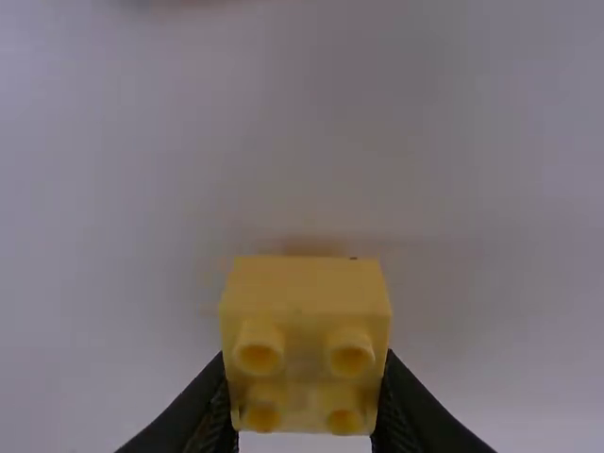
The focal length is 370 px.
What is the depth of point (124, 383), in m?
0.123
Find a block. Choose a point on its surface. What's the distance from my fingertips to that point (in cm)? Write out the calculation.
Where the fingertips would meet: at (305, 366), depth ≈ 9.5 cm
Block: at (305, 320), depth ≈ 6.9 cm
Forward = object depth - fingertip depth = 6.9 - 9.5 = -2.6 cm
Right of the fingertips ≈ 0.0 cm
Down from the fingertips ≈ -1.8 cm
Straight-line distance = sqrt(forward^2 + right^2 + down^2) = sqrt((-2.6)^2 + 0.0^2 + (-1.8)^2) = 3.2 cm
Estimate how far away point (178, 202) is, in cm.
8.7
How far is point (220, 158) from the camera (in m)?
0.081
